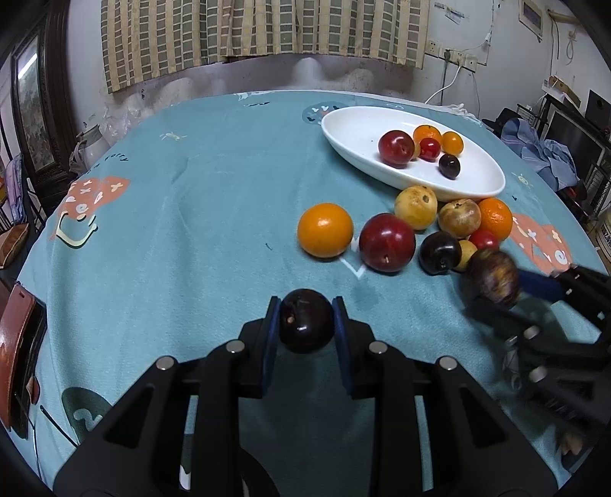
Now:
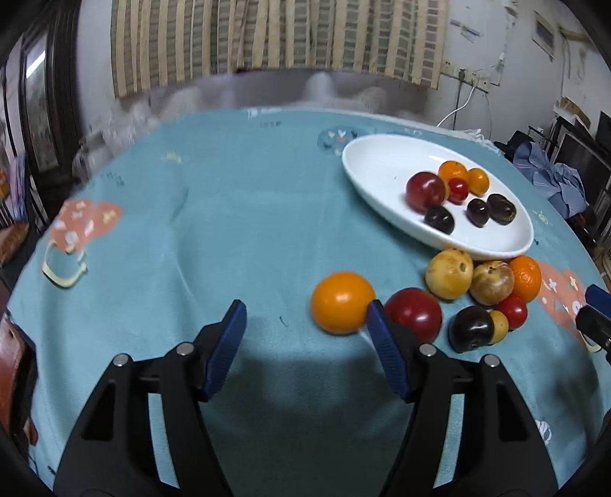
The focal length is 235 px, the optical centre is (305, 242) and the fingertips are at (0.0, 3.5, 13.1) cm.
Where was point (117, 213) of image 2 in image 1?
[123, 183]
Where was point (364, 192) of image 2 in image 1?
[340, 148]
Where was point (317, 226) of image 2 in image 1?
[301, 178]
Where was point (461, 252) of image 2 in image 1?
[424, 187]
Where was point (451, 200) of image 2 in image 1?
[423, 157]
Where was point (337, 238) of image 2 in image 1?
[318, 186]
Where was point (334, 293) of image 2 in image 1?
[317, 220]
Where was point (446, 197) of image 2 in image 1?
[417, 153]
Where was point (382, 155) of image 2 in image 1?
[359, 121]
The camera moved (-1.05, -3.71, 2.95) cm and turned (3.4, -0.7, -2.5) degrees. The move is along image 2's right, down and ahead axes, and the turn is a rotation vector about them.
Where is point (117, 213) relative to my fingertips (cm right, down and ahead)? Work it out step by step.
Same point in image 1: (123, 183)
Lens distortion: too large to triangulate
Depth ≈ 19.8 cm
Right of the camera ≈ -20.9 cm
Down from the camera ≈ -3.2 cm
Offset = (right, down, depth) - fingertips = (-20.9, -3.2, 19.8) - (0.0, 3.5, 13.1) = (-20.9, -6.7, 6.7) cm
Would closing now pinch that exact spot? no
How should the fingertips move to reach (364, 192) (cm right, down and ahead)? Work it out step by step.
Same point in image 1: (340, 148)
Lens distortion: too large to triangulate
Depth ≈ 19.3 cm
Right of the camera ≈ 5.1 cm
Down from the camera ≈ -4.3 cm
Offset = (right, down, depth) - fingertips = (5.1, -4.3, 19.3) - (0.0, 3.5, 13.1) = (5.1, -7.8, 6.2) cm
Would closing now pinch that exact spot? no
